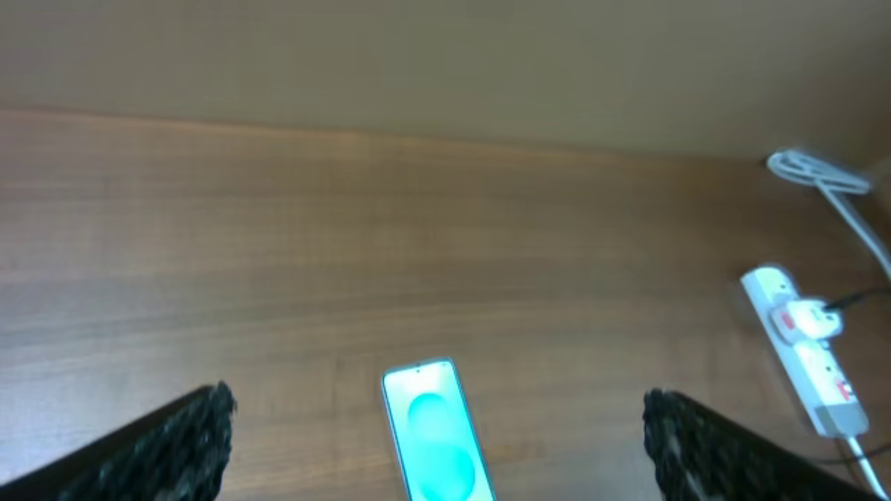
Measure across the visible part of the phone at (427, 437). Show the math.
Actual size ≈ 6.9 cm
Opposite edges: (395, 446), (472, 426)
Size in pixels = √((472 - 395)² + (446 - 426)²) = 80 px
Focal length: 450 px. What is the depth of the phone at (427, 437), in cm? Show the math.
Depth = focal length × actual size / size in pixels = 450 × 6.9 / 80 = 38.8 cm
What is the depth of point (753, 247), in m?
0.635
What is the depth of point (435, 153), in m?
0.567
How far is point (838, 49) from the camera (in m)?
0.567
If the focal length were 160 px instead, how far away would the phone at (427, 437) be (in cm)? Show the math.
Depth = focal length × actual size / size in pixels = 160 × 6.9 / 80 = 13.8 cm
